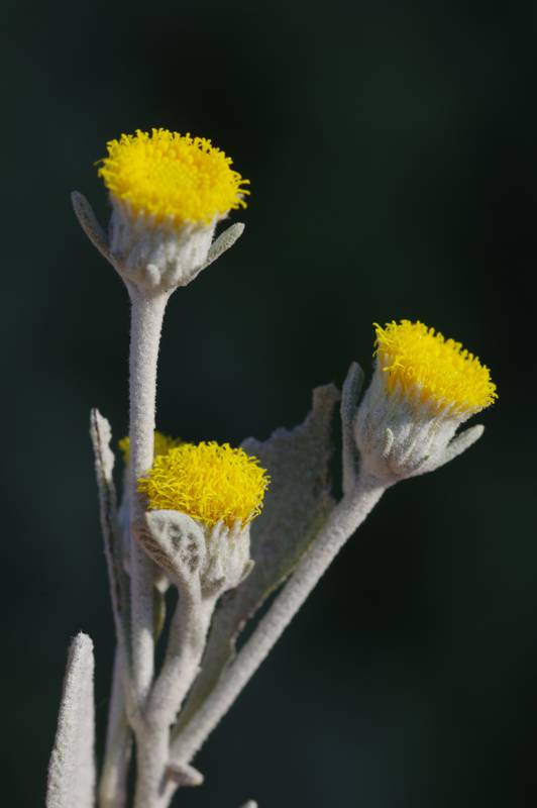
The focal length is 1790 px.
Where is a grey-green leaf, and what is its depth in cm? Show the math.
Position in the image: (276, 530)
Edges: (176, 733), (333, 385)
Size in pixels = √((333 - 176)² + (733 - 385)²) = 382 px
Physical size ≈ 3.6 cm
Depth = focal length × physical size / size in pixels = 1790 × 3.6 / 382 = 16.9 cm
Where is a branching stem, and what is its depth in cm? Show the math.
Position in the image: (279, 614)
Edges: (176, 762), (376, 479)
Size in pixels = √((376 - 176)² + (762 - 479)²) = 347 px
Physical size ≈ 3.1 cm
Depth = focal length × physical size / size in pixels = 1790 × 3.1 / 347 = 16.0 cm
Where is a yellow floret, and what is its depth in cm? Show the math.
Position in the image: (172, 177)
Edges: (99, 161), (246, 193)
Size in pixels = √((246 - 99)² + (193 - 161)²) = 150 px
Physical size ≈ 1.2 cm
Depth = focal length × physical size / size in pixels = 1790 × 1.2 / 150 = 14.3 cm
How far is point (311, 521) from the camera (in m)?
0.169
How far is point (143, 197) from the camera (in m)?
0.140
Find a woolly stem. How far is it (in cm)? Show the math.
Position in the image: (137, 469)
Edges: (140, 705), (143, 293)
Size in pixels = √((143 - 140)² + (705 - 293)²) = 412 px
Physical size ≈ 3.5 cm
Depth = focal length × physical size / size in pixels = 1790 × 3.5 / 412 = 15.2 cm
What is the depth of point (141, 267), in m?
0.142
